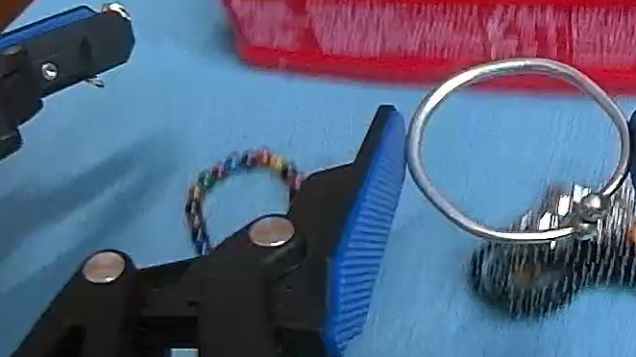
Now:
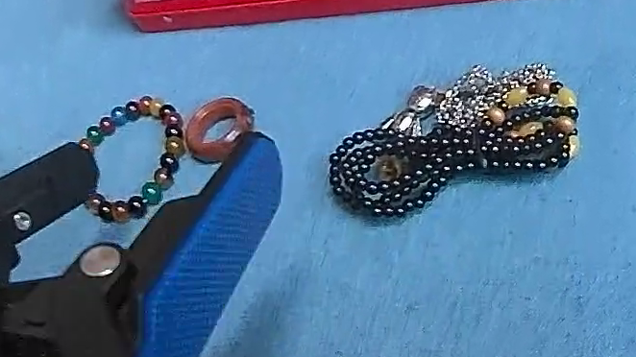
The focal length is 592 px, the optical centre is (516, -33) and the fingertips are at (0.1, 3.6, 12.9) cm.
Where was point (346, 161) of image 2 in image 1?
[491, 268]
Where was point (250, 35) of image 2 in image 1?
[373, 96]
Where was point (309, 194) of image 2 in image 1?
[445, 281]
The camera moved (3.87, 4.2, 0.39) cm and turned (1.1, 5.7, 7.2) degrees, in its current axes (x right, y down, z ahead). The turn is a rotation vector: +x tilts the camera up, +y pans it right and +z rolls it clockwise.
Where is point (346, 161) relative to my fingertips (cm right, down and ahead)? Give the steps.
Match in image 1: (491, 268)
Lens distortion: too large to triangulate
Estimated depth ≈ 17.2 cm
Right of the camera ≈ -5.3 cm
Down from the camera ≈ 6.1 cm
From the fingertips = (right, down, depth) - fingertips = (-5.3, 6.1, 17.2) - (0.1, 3.6, 12.9) = (-5.4, 2.5, 4.3) cm
If I closed now, would that point be between the fingertips? no
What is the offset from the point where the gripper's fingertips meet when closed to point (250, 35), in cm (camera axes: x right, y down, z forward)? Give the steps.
Match in image 1: (373, 96)
Lens distortion: significant, but it mostly cancels in the depth
Corrected for the turn = (373, 96) rotated by (-1.1, -5.7, -7.2) degrees = (327, 133)
Parallax in y = 133 - 35 = 98 px
Pixels from centre = 133 - (-33) = 166 px
Depth = (focal length × move down - pixels from centre × move ahead) / parallax = (592 × 4.2 - 166 × 0.39) / 98 = (2486.4 - 64.74) / 98 = 2421.66 / 98 = 24.7 cm
Right of the camera ≈ -12.1 cm
Down from the camera ≈ 3.1 cm
From the fingertips = (right, down, depth) - fingertips = (-12.1, 3.1, 24.7) - (0.1, 3.6, 12.9) = (-12.2, -0.5, 11.8) cm
If I closed now, would that point be between the fingertips? no
